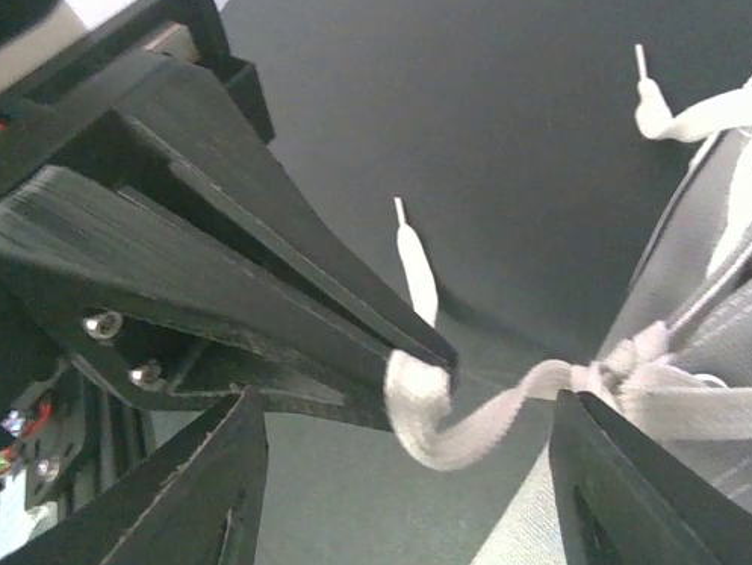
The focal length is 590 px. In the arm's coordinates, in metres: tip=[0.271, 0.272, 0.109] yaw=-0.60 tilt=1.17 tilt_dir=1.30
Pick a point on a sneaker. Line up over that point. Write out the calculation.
Sneaker: at (742, 350)
Spot straight below the gripper: (413, 424)
Gap right in the image ≈ 0.044 m
Gap up in the image ≈ 0.017 m
Image right, in the arm's axes = (cos(yaw), sin(yaw)) = (cos(-0.60), sin(-0.60)) = (0.825, -0.565)
Image up, in the arm's axes = (-sin(yaw), cos(yaw)) = (0.565, 0.825)
Move = gap right × image right + gap up × image up = 0.044 × (0.825, -0.565) + 0.017 × (0.565, 0.825) = (0.046, -0.011) m
Goal = tip + move = (0.271, 0.272) + (0.046, -0.011) = (0.317, 0.261) m
Length of the move = √(0.046² + (-0.011)²) = 0.047 m
Lined up before the move (within 0.02 m)? 0.047 ≥ 0.02, so no
